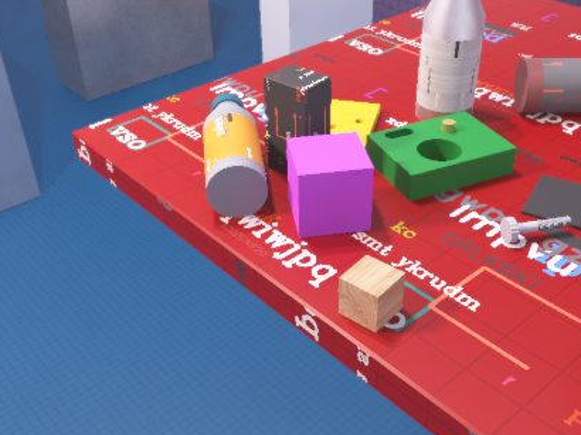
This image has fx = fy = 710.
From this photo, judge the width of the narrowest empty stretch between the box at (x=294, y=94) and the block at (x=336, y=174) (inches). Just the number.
0.7

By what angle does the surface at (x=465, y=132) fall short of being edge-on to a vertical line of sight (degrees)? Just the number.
90

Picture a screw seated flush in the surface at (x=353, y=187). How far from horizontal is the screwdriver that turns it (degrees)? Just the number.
0

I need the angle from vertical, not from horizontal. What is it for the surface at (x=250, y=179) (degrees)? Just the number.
0

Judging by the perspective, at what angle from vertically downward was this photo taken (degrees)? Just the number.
55

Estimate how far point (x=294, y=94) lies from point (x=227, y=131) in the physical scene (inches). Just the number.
2.5

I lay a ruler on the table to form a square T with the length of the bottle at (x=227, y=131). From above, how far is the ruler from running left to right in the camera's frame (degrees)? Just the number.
6

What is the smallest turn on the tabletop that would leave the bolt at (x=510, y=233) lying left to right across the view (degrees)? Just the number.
11

